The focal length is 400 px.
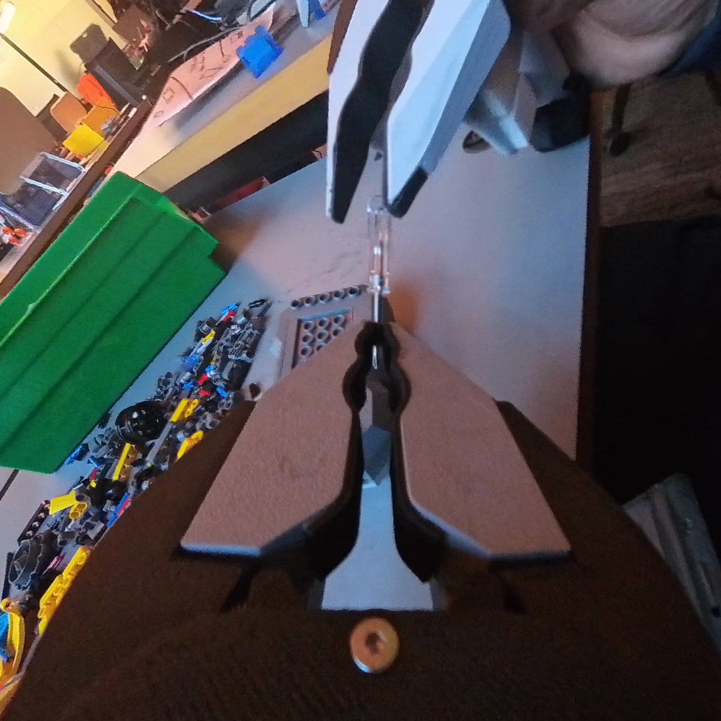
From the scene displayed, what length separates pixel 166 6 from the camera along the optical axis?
9.402ft

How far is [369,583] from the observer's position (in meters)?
0.16

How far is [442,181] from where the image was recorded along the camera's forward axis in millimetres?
273

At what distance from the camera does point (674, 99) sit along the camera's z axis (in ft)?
3.35

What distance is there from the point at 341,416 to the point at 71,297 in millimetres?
353

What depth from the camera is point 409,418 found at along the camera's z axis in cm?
9.0

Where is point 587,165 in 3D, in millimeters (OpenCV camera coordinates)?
(118, -100, 202)

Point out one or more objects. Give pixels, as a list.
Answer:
- small clear-handled screwdriver [378, 247]

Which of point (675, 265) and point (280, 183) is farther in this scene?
point (280, 183)

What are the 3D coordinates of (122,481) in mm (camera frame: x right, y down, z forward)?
(-182, 94, 320)

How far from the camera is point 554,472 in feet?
0.25

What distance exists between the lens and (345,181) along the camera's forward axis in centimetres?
15.2

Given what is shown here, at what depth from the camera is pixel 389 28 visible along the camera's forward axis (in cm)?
15.3

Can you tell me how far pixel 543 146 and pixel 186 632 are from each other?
0.26 meters

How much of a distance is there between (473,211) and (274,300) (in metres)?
0.17

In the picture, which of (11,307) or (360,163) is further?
(11,307)
